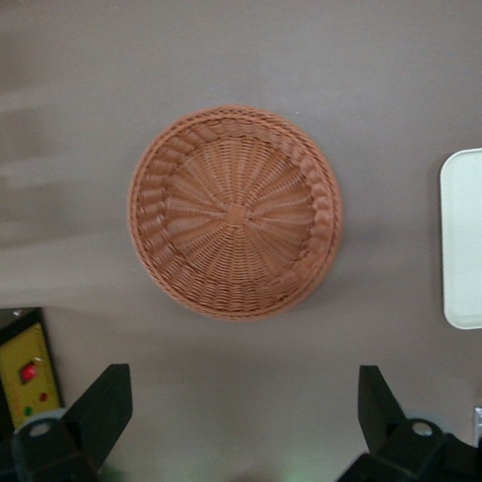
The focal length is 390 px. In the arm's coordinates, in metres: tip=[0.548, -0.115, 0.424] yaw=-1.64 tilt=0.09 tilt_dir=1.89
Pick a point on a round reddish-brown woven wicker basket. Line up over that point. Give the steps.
Round reddish-brown woven wicker basket: at (235, 198)
Spot straight below the gripper: (290, 226)
Error right in the picture ≈ -0.079 m
Error up in the picture ≈ 0.041 m
Picture right, in the arm's axes = (cos(yaw), sin(yaw)) = (cos(-1.64), sin(-1.64)) = (-0.069, -0.998)
Picture up, in the arm's axes = (-sin(yaw), cos(yaw)) = (0.998, -0.069)
Move = error right · picture right + error up · picture up = -0.079 · (-0.069, -0.998) + 0.041 · (0.998, -0.069) = (0.046, 0.076) m
Goal = tip + move = (0.548, -0.115) + (0.046, 0.076) = (0.594, -0.039) m
Length of the move = √(0.046² + 0.076²) = 0.089 m
Lined up before the move (within 0.02 m)? 0.089 ≥ 0.02, so no
